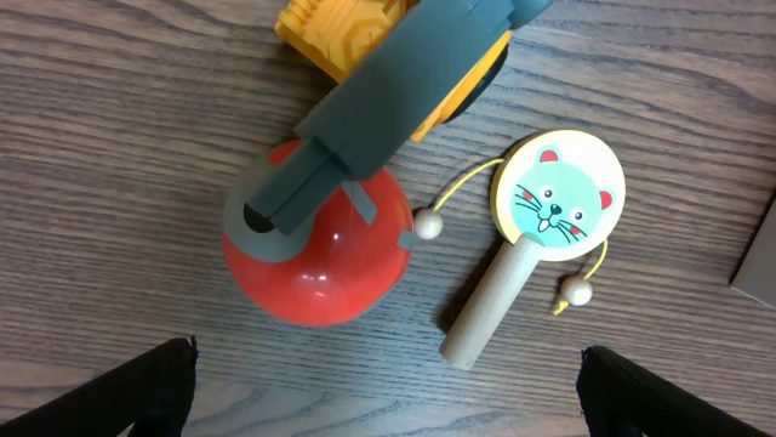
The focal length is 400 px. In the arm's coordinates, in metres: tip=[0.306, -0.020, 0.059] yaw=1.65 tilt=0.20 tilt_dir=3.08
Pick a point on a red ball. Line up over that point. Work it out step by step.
Red ball: at (318, 248)
Spot straight below the gripper: (384, 259)
Error right in the picture ≈ -0.017 m
Error up in the picture ≈ 0.024 m
Picture right, in the arm's axes = (cos(yaw), sin(yaw)) = (cos(1.65), sin(1.65)) = (-0.079, 0.997)
Picture up, in the arm's axes = (-sin(yaw), cos(yaw)) = (-0.997, -0.079)
Move = error right × picture right + error up × picture up = -0.017 × (-0.079, 0.997) + 0.024 × (-0.997, -0.079) = (-0.023, -0.019) m
Target = tip + move = (0.306, -0.020) + (-0.023, -0.019) = (0.283, -0.039) m
Distance to move = √((-0.023)² + (-0.019)²) = 0.030 m
Lined up before the move (within 0.02 m)? 0.030 ≥ 0.02, so no
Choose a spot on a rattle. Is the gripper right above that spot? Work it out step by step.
Rattle: at (552, 199)
Spot straight below the gripper: (384, 259)
Error right in the picture ≈ 0.063 m
Error up in the picture ≈ 0.027 m
Picture right, in the arm's axes = (cos(yaw), sin(yaw)) = (cos(1.65), sin(1.65)) = (-0.079, 0.997)
Picture up, in the arm's axes = (-sin(yaw), cos(yaw)) = (-0.997, -0.079)
Move = error right × picture right + error up × picture up = 0.063 × (-0.079, 0.997) + 0.027 × (-0.997, -0.079) = (-0.032, 0.061) m
Target = tip + move = (0.306, -0.020) + (-0.032, 0.061) = (0.274, 0.041) m
Distance to move = √((-0.032)² + 0.061²) = 0.069 m
Lined up (within 0.02 m)? 0.069 ≥ 0.02, so no
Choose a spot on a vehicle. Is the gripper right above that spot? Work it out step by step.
Vehicle: at (347, 34)
Spot straight below the gripper: (384, 259)
Error right in the picture ≈ -0.009 m
Error up in the picture ≈ 0.074 m
Picture right, in the arm's axes = (cos(yaw), sin(yaw)) = (cos(1.65), sin(1.65)) = (-0.079, 0.997)
Picture up, in the arm's axes = (-sin(yaw), cos(yaw)) = (-0.997, -0.079)
Move = error right × picture right + error up × picture up = -0.009 × (-0.079, 0.997) + 0.074 × (-0.997, -0.079) = (-0.073, -0.015) m
Target = tip + move = (0.306, -0.020) + (-0.073, -0.015) = (0.233, -0.035) m
Distance to move = √((-0.073)² + (-0.015)²) = 0.075 m
Lined up (within 0.02 m)? 0.075 ≥ 0.02, so no
